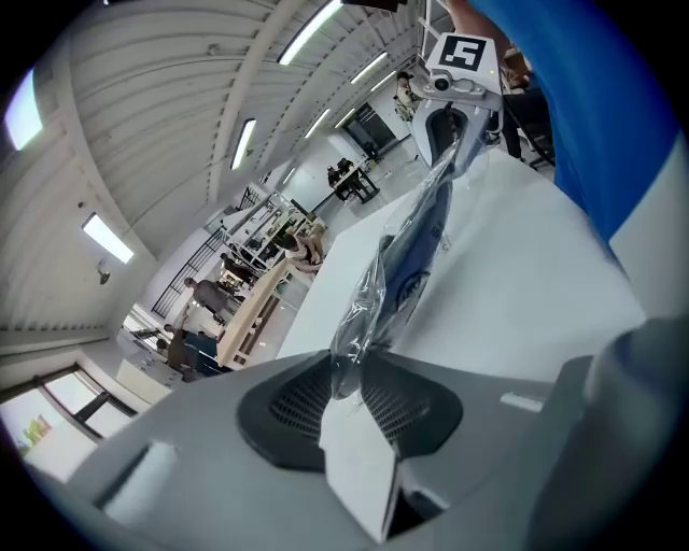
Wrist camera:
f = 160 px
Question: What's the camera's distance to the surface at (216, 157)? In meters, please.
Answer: 2.01 m

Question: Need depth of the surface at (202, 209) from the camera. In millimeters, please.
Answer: 2896 mm

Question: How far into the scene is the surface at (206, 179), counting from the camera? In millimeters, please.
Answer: 2279 mm

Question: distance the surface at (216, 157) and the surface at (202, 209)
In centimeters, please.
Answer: 149 cm

